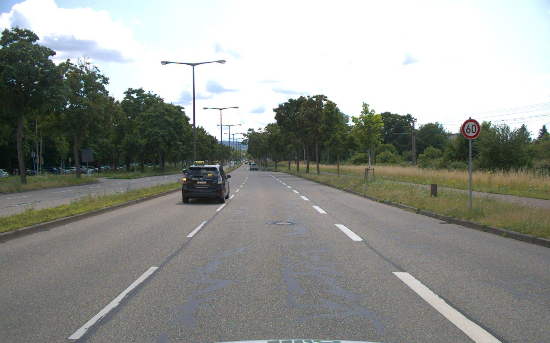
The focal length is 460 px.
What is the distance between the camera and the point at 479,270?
728 centimetres

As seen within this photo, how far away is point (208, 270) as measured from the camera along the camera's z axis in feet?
22.8

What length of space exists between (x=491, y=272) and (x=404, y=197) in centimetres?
1280

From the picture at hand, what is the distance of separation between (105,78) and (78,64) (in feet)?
9.93

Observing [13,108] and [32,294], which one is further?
[13,108]

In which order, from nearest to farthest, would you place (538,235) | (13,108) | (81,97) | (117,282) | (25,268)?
(117,282)
(25,268)
(538,235)
(13,108)
(81,97)

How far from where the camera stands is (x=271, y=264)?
7.41 metres

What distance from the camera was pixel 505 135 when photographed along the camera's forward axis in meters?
44.2

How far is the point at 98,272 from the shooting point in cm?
668

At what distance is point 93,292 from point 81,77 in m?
44.4

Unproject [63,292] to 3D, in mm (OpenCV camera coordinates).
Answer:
(-2619, 1435, 5601)

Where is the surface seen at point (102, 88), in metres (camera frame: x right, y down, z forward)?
(-18.10, -7.83, 47.41)

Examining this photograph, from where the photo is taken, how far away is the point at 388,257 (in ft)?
26.7

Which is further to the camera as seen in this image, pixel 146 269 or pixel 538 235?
pixel 538 235

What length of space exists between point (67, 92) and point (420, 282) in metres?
36.9

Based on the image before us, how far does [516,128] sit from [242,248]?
4247cm

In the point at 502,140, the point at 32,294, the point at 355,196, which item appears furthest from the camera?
the point at 502,140

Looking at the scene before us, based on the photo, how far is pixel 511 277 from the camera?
681 cm

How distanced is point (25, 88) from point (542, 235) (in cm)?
3878

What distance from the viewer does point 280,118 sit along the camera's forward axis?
68651 mm

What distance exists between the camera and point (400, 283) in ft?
20.8

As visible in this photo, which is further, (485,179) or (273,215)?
(485,179)

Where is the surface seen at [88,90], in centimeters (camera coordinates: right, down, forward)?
(-1966, -771, 4755)
